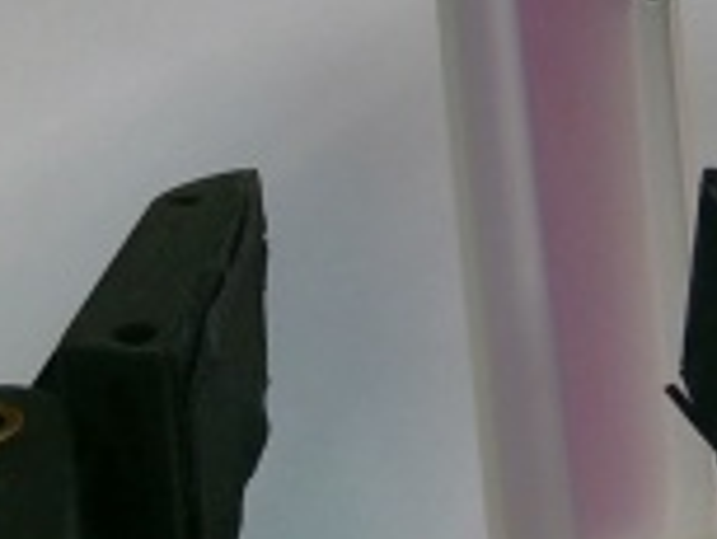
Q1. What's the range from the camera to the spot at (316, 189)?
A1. 31cm

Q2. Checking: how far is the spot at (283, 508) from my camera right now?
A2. 24cm

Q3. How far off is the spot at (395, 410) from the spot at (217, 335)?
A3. 18cm

